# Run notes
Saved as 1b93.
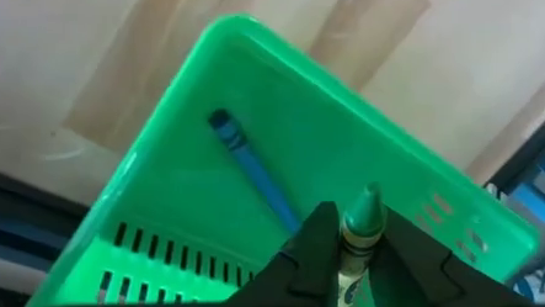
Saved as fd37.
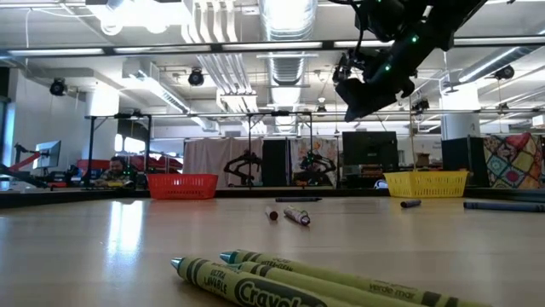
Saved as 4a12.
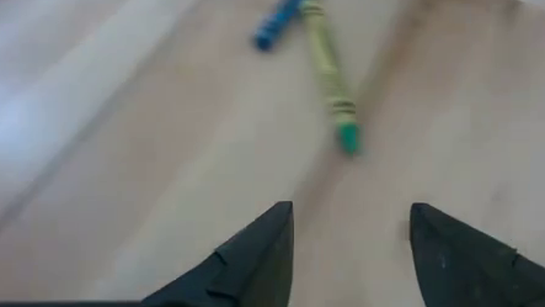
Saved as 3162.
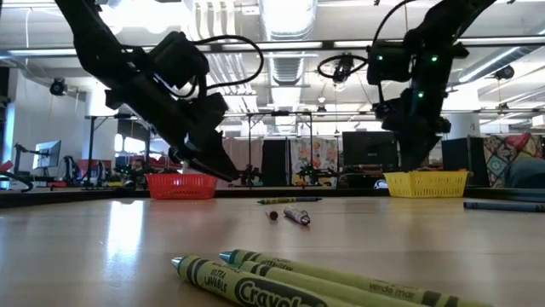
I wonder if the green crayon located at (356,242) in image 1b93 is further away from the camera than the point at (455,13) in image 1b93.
Nope.
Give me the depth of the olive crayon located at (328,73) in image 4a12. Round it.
The scene depth at the olive crayon located at (328,73) in image 4a12 is 19 centimeters.
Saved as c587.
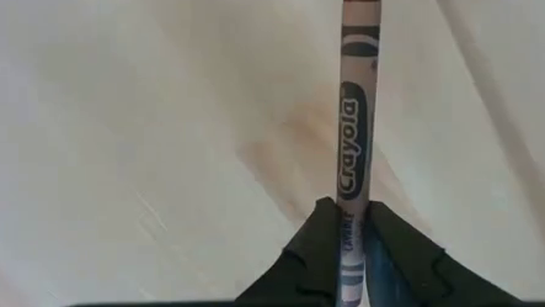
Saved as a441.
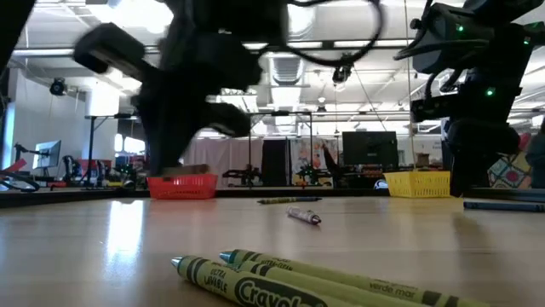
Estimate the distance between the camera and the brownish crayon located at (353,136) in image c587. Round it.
The camera is separated from the brownish crayon located at (353,136) in image c587 by 9 centimeters.
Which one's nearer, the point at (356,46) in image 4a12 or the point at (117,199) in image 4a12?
Between the point at (356,46) in image 4a12 and the point at (117,199) in image 4a12, the one closer to the camera is the point at (117,199) in image 4a12.
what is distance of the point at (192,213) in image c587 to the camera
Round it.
Along the camera's viewing axis, the point at (192,213) in image c587 is 15 centimeters out.
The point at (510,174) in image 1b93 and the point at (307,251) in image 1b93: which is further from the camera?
Between the point at (510,174) in image 1b93 and the point at (307,251) in image 1b93, the more distant from the lens is the point at (510,174) in image 1b93.
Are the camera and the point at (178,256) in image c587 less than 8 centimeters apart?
Nope.
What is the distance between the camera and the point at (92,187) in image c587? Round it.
The point at (92,187) in image c587 is at a depth of 14 centimeters.
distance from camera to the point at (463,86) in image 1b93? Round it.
The range from the camera to the point at (463,86) in image 1b93 is 18 centimeters.
